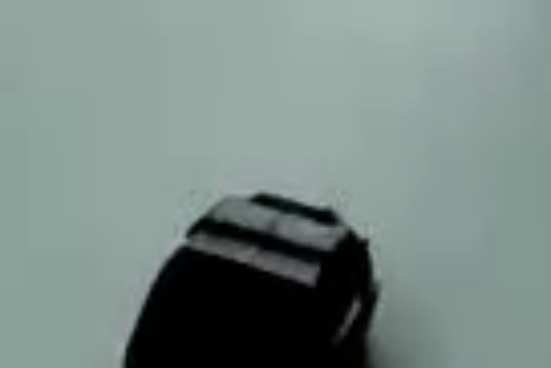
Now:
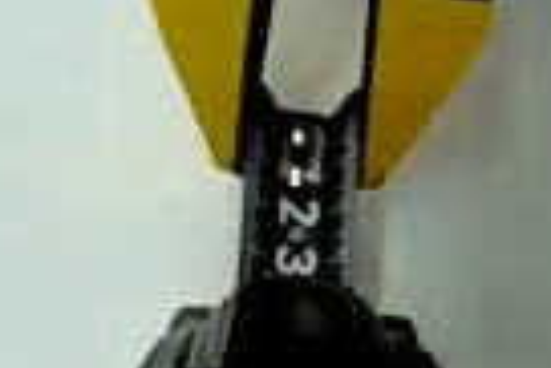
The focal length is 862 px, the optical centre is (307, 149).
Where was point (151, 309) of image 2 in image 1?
hidden
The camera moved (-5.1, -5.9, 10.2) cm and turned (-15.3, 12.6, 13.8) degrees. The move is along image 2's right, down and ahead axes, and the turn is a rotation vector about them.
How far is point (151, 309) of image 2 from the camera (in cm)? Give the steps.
In image 1: hidden, so can't triangulate
Depth ≈ 18.0 cm
